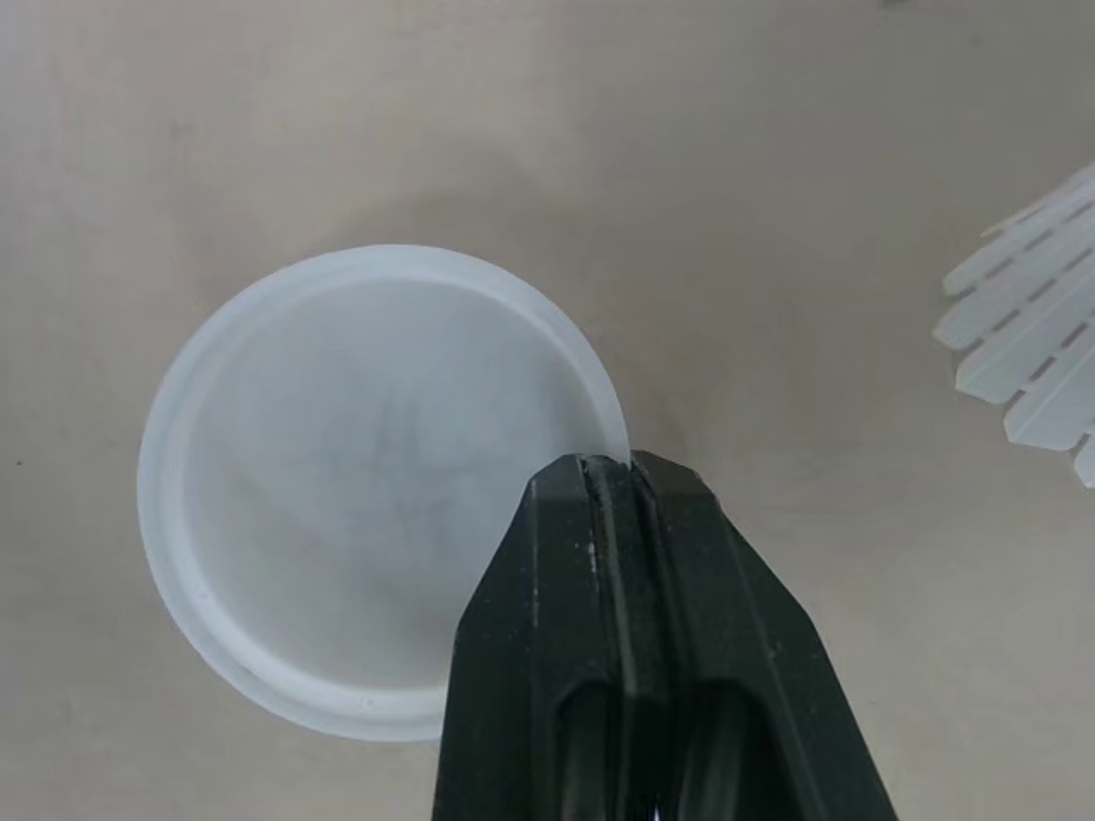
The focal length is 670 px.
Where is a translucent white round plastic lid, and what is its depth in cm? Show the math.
Location: (351, 428)
Endpoints: (221, 673), (496, 267)
Apparent size = sqrt((496 - 221)^2 + (673 - 267)^2) = 490 px
Physical size: about 6.7 cm
Distance from the camera = focal length * physical size / apparent size = 670 * 6.7 / 490 = 9.2 cm
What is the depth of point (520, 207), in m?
0.105
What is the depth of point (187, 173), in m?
0.106
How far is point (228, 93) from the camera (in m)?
0.106
